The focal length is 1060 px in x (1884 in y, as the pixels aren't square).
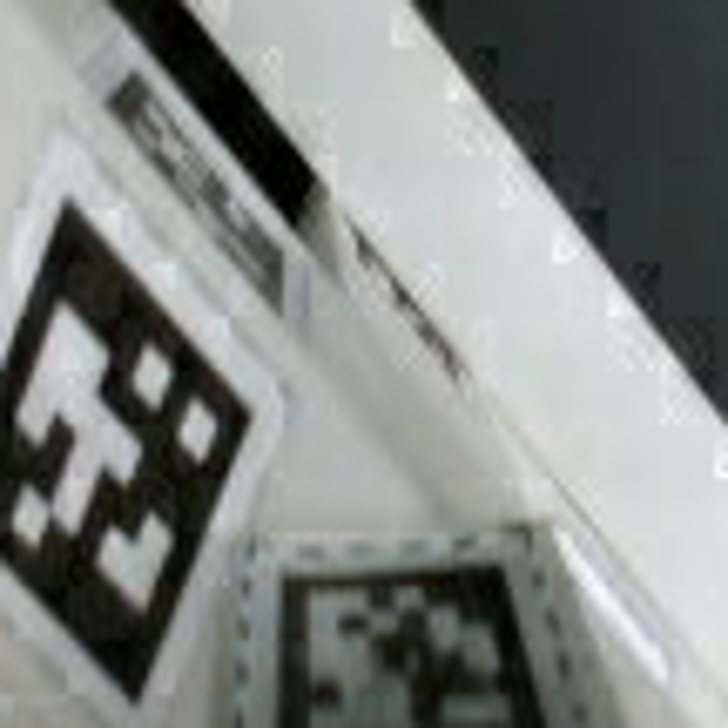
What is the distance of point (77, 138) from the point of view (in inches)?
3.63

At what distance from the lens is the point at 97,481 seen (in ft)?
0.32

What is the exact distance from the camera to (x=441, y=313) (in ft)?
0.54

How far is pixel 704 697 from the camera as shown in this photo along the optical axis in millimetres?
177

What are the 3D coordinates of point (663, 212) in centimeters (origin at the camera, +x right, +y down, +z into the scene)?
(5.5, -1.5, 19.5)

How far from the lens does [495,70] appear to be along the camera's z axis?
0.19m

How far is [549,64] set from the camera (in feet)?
0.62

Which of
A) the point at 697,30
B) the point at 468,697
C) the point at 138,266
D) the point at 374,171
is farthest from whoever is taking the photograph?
the point at 697,30

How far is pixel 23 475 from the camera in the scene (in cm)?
9.6

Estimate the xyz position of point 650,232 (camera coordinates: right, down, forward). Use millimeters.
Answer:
(52, -13, 196)

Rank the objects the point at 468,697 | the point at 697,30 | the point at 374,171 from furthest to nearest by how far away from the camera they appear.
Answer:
the point at 697,30 > the point at 374,171 > the point at 468,697

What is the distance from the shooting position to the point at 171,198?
3.67 inches

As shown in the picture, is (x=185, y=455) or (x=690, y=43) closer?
(x=185, y=455)

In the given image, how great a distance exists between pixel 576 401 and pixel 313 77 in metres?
0.05

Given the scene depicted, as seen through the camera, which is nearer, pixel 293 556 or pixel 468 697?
pixel 468 697

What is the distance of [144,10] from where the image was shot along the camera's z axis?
0.19m

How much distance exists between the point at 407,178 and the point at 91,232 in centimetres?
7.5

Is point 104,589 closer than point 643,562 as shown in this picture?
Yes

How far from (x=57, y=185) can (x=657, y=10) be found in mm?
128

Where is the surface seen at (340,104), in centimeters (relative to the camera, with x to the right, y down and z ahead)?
(-0.4, -2.2, 15.8)

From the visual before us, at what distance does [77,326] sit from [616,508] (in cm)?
10.1

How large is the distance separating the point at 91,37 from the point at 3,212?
14 millimetres
